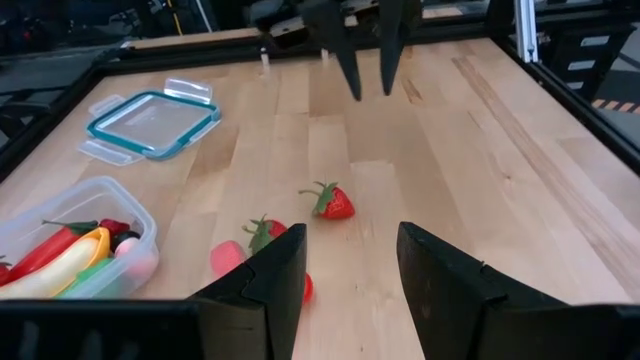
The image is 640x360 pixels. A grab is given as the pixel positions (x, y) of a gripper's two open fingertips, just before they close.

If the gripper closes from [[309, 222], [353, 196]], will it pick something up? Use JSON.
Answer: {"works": true}

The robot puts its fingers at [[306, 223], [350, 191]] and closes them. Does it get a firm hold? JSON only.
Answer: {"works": true}

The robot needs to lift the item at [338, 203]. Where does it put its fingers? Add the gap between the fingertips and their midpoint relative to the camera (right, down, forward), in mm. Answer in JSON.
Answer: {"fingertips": [[317, 228], [346, 188]], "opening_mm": 56, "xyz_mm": [10, 23, 313]}

